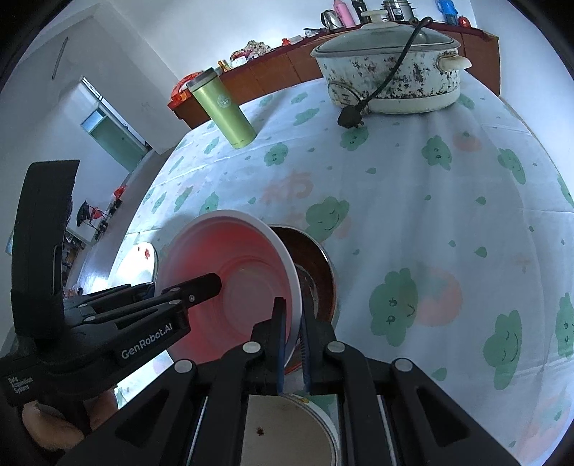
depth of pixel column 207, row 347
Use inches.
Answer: 6.0 inches, roughly.
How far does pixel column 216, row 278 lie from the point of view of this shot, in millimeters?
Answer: 169 millimeters, roughly.
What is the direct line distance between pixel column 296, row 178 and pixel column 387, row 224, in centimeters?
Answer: I get 14.8 centimeters.
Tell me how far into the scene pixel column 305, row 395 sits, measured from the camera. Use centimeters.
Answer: 16.4 centimeters from the camera.
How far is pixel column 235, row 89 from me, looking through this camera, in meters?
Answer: I'd say 1.868 meters.
